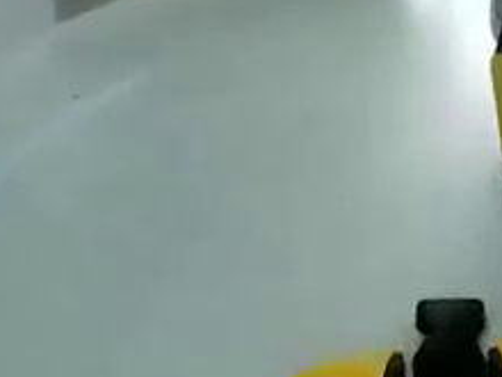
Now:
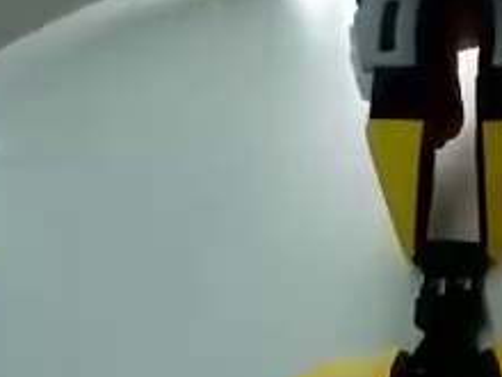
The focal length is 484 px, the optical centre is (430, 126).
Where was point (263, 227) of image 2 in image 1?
[415, 166]
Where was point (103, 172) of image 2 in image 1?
[245, 112]
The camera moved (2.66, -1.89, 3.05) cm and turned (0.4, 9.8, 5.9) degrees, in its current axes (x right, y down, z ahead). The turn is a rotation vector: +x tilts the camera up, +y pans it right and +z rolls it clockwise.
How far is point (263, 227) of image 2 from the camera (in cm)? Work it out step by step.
Same point in image 1: (415, 166)
Lens distortion: too large to triangulate
Depth by eye ≈ 19.1 cm
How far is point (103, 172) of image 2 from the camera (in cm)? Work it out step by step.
Same point in image 1: (245, 112)
Lens distortion: too large to triangulate
Depth by eye ≈ 23.6 cm
